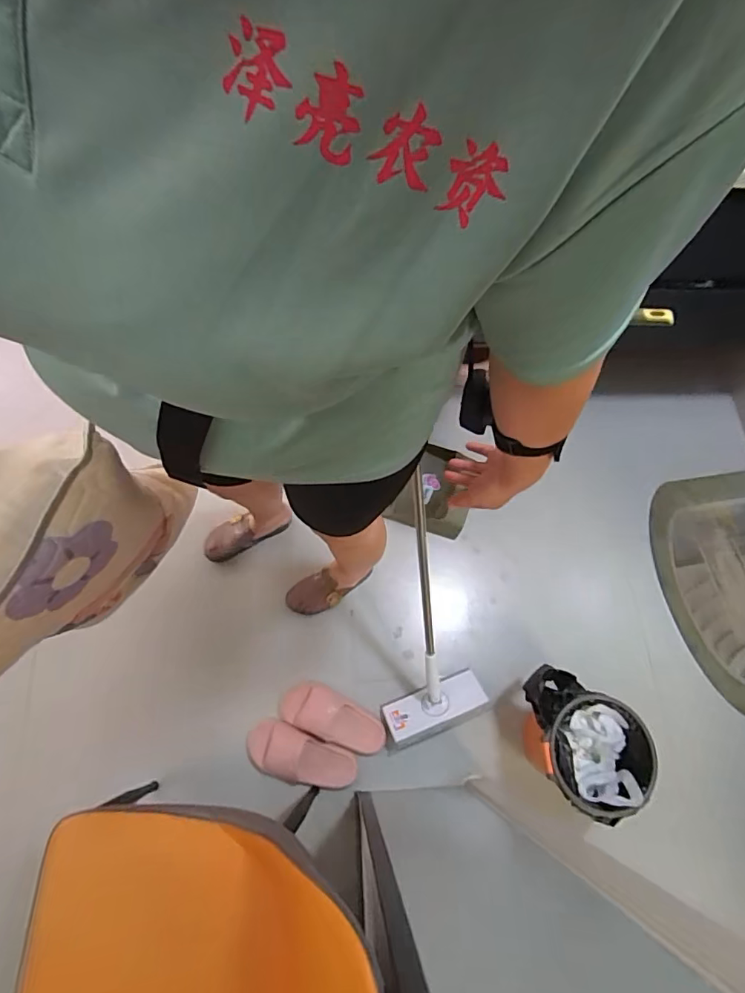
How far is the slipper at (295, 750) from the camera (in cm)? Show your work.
Opposite edges: (248, 734), (352, 783)
Real size across the line of sight ≈ 26.7 cm
Size in pixels = √((352 − 248)² + (783 − 734)²) = 115 px
Focal length ≈ 500 px
Depth = focal length × real size / size in pixels = 500 × 26.7 / 115 = 116.1 cm
